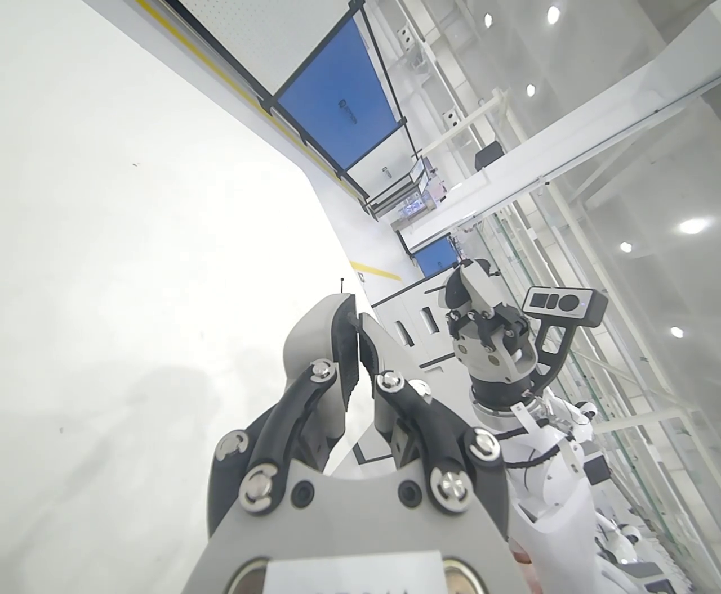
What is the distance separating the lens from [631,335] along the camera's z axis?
10.888 feet

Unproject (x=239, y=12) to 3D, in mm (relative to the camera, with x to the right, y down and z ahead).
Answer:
(-635, -1659, 1450)

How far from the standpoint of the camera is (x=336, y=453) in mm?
301

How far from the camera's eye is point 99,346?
16.1 cm

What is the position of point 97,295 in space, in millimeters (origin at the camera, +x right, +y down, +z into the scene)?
(-171, -2, 170)

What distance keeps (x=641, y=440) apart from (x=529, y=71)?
524.3 cm

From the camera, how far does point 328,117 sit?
2.241 meters

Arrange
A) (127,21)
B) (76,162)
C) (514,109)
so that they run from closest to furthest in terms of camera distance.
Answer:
1. (76,162)
2. (127,21)
3. (514,109)

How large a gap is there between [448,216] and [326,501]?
3.506m

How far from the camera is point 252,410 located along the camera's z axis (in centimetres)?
24.1

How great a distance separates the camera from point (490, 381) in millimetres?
239

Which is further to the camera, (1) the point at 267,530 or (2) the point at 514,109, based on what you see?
(2) the point at 514,109

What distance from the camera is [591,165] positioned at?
2978mm

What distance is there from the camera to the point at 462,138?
3.754 metres

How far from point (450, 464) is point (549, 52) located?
4501mm

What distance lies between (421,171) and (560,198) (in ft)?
6.304

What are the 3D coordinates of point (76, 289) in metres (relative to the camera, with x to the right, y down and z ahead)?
(-0.176, -0.006, 0.162)

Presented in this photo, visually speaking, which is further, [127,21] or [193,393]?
[127,21]

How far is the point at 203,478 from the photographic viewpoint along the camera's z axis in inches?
7.26

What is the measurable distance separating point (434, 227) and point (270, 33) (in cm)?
248.5

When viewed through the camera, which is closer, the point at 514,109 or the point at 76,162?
the point at 76,162

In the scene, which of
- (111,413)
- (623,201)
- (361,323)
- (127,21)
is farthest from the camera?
(623,201)

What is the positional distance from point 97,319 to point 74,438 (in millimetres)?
70
